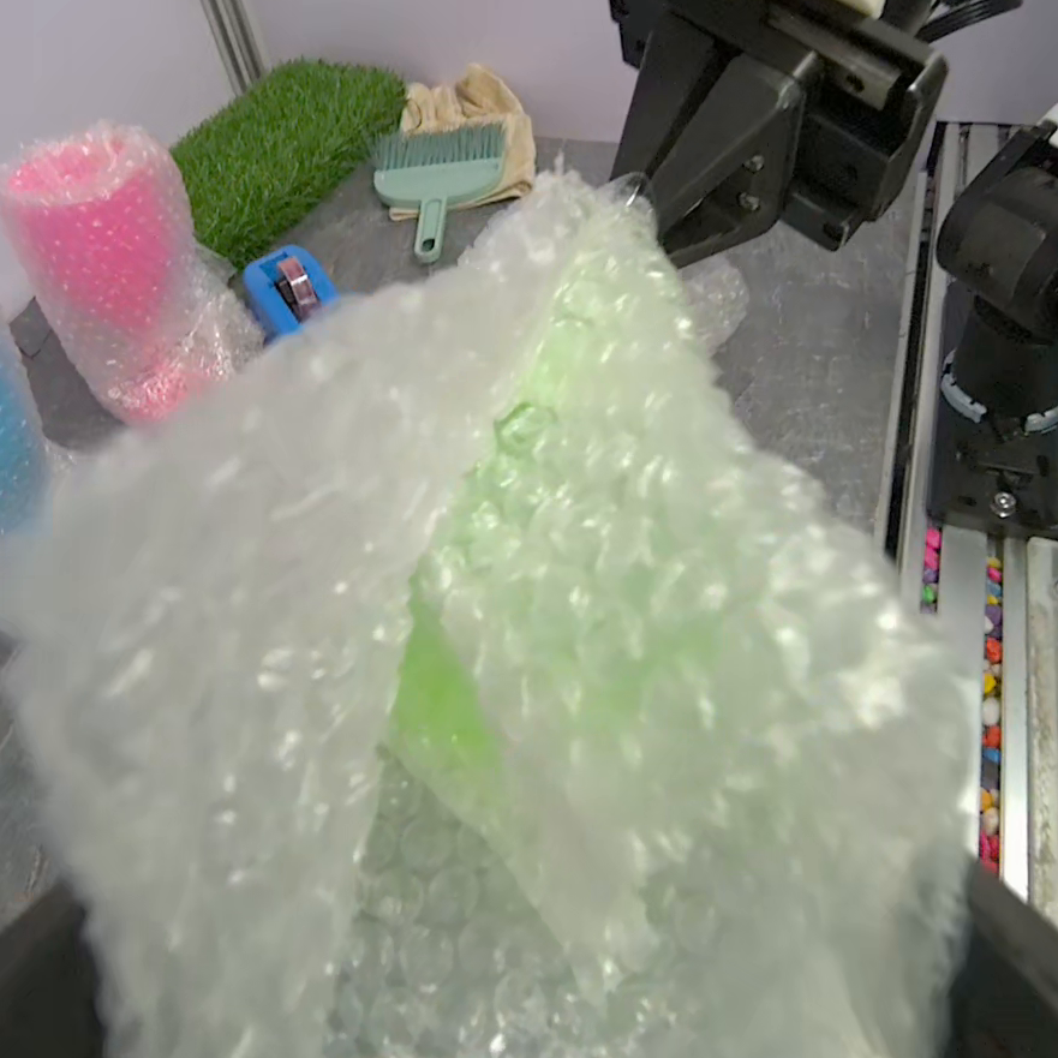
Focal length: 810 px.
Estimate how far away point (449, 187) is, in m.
0.712
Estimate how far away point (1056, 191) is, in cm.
38.0
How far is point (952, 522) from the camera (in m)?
0.441
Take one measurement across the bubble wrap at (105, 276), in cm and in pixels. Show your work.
Actual size: about 10.1 cm
Edges: (42, 309), (192, 231)
Size in pixels = sqrt((192 - 42)^2 + (309 - 231)^2) = 169 px
